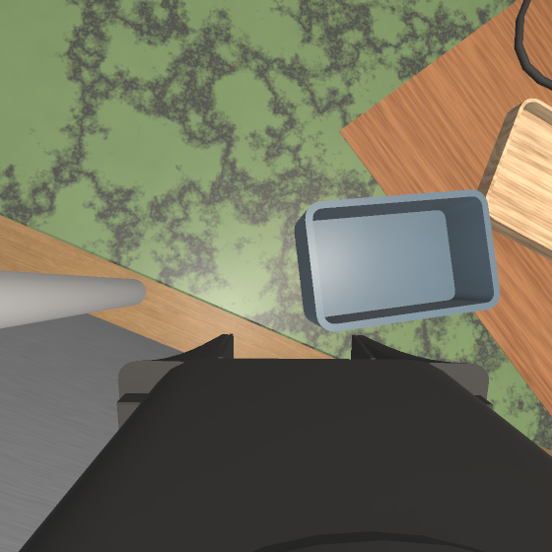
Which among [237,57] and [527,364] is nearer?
[237,57]

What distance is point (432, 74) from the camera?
25.5 cm

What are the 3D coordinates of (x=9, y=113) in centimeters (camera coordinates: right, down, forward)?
(-21.3, -12.9, 20.5)

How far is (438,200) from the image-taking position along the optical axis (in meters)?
0.21

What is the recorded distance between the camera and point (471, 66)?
0.855 ft

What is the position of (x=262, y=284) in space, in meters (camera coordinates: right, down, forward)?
(-0.012, 0.007, 0.226)

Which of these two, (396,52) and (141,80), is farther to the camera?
(396,52)

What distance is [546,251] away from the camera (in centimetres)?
25.3

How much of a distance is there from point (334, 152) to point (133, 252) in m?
0.20

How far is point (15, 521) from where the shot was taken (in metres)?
0.25

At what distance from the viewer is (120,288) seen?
2.323 feet

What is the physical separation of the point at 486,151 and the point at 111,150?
352 mm

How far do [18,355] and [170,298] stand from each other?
0.43 metres

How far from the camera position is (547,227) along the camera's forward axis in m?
0.26

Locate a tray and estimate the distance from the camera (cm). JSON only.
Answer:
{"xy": [395, 258], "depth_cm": 23.9}

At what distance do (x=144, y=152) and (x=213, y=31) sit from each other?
127 mm

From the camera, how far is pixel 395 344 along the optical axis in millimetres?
239

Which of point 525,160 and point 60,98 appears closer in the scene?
point 60,98
